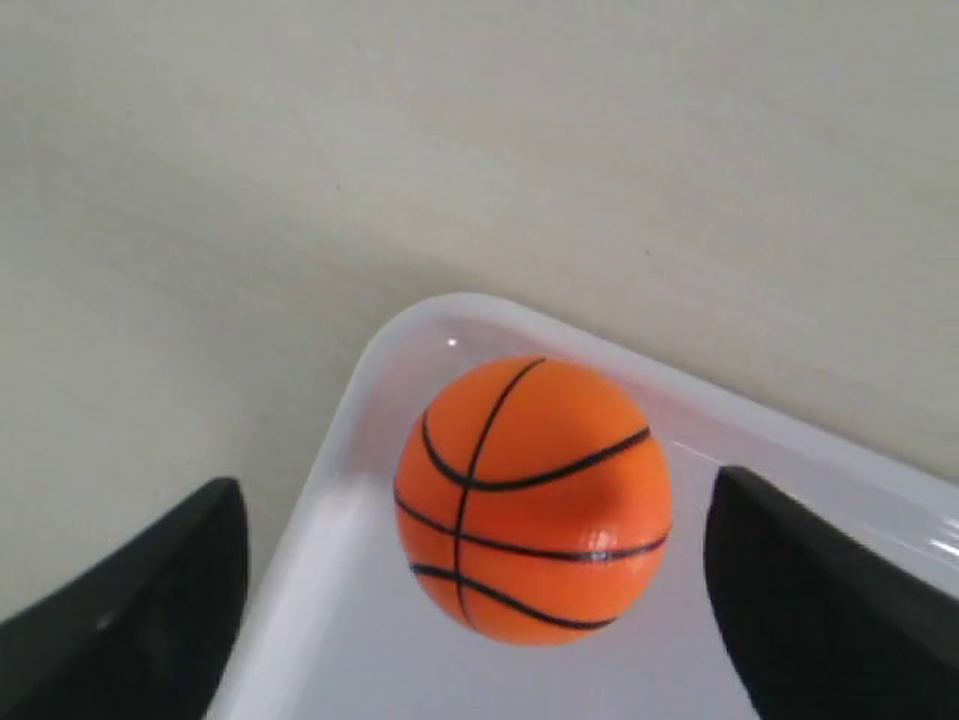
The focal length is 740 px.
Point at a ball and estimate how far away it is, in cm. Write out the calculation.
Location: (531, 488)
Edge pixels: (532, 357), (532, 644)
Size in the image = 644 - 357 = 287 px
Real size ≈ 5.5 cm
Distance from the camera = focal length · real size / size in the image = 740 · 5.5 / 287 = 14.2 cm
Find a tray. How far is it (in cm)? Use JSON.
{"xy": [345, 641], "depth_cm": 20.2}
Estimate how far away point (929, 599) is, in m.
0.077
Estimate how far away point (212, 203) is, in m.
0.223
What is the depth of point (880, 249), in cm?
18.5
